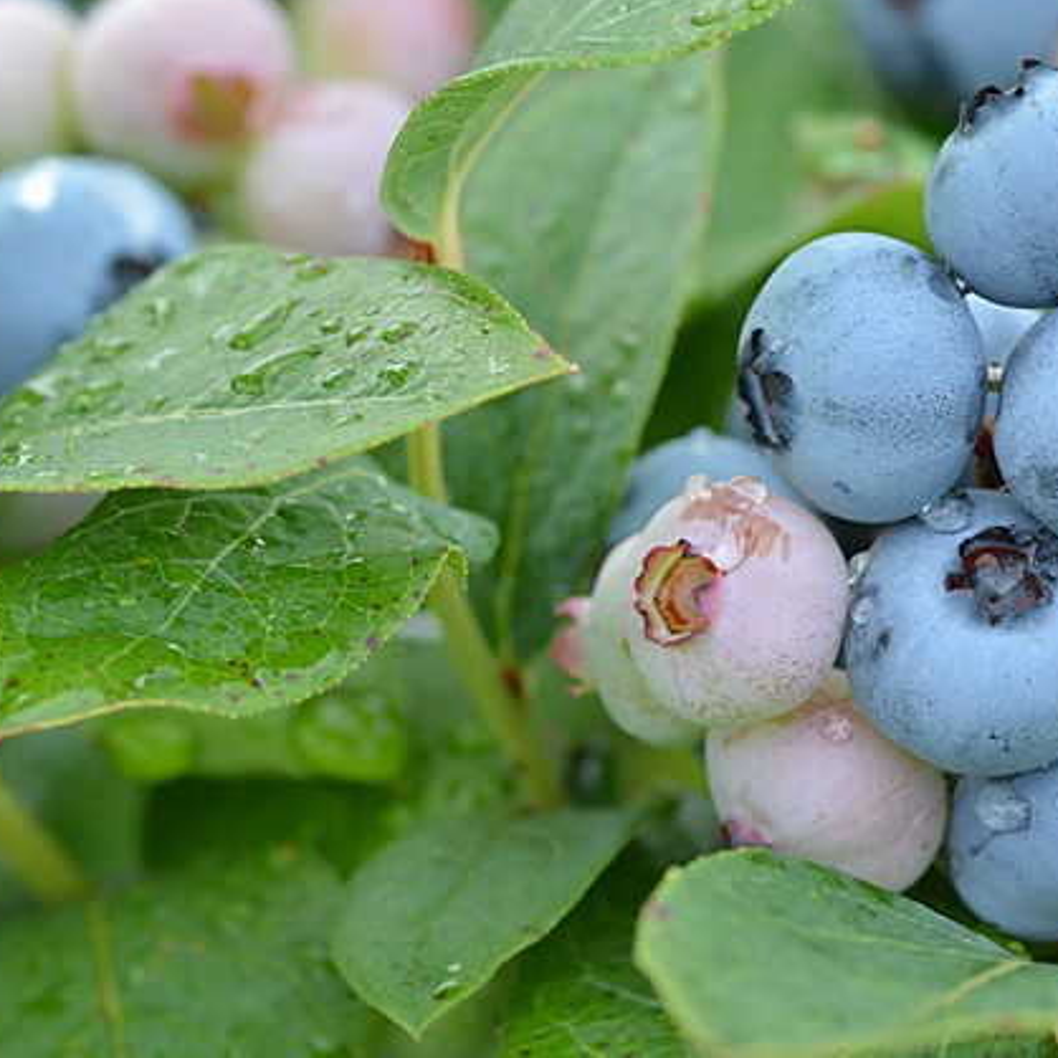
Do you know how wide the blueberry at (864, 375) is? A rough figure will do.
15 millimetres
